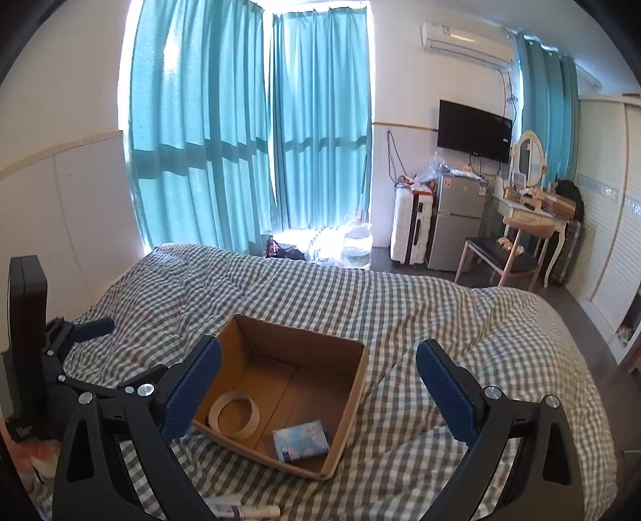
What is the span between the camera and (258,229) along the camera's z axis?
1.984 meters

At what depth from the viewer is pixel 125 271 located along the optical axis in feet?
2.468

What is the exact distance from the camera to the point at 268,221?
2254 mm

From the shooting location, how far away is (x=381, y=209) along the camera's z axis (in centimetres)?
217.2

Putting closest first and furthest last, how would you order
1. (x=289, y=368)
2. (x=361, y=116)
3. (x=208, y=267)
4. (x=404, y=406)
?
1. (x=404, y=406)
2. (x=289, y=368)
3. (x=208, y=267)
4. (x=361, y=116)

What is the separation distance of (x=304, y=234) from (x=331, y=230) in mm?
332

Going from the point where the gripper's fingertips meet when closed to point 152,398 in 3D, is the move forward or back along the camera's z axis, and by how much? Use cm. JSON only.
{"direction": "back", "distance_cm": 7.2}

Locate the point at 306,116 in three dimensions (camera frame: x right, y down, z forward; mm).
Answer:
(-130, -1399, 1959)

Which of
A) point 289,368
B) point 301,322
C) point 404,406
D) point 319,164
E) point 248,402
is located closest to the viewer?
point 404,406

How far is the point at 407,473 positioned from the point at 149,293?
2.077 ft

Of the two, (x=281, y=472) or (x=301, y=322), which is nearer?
(x=281, y=472)

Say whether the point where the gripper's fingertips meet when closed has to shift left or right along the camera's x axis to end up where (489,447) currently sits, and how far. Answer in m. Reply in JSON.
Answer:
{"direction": "right", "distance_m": 0.045}

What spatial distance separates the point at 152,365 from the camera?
1.119 ft

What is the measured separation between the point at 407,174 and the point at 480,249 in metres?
0.970

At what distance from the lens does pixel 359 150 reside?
2051 mm

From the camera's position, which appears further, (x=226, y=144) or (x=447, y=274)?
(x=447, y=274)

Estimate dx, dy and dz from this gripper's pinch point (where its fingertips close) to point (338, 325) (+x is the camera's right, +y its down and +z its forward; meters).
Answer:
(0.035, 0.078, 0.369)

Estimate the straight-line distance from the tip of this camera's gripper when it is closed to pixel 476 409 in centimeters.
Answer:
8.6

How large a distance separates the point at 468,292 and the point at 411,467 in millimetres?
464

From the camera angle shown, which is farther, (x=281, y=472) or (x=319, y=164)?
(x=319, y=164)

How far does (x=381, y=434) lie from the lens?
0.923 feet

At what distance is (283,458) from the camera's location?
0.260 metres

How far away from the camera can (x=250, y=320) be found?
37.0 cm

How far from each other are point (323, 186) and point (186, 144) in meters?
1.427

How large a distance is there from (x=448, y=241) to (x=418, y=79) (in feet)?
4.636

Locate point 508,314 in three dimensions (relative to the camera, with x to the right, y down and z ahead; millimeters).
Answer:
(455, 110, 467)

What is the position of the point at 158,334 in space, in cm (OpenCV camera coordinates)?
(-32.9, 13.2, 41.0)
